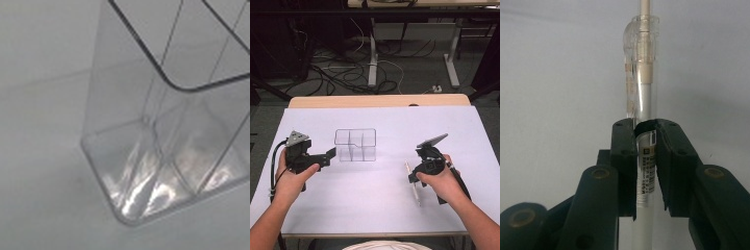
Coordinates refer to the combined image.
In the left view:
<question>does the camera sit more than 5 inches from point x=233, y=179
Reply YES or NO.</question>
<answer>YES</answer>
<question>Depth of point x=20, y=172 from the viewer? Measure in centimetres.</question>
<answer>22.3 centimetres</answer>
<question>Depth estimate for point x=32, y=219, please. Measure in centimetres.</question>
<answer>20.9 centimetres</answer>
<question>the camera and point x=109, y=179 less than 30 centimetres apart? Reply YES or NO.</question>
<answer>YES</answer>
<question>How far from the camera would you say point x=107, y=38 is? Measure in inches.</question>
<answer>6.6 inches</answer>
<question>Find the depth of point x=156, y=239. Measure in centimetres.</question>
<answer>21.4 centimetres</answer>
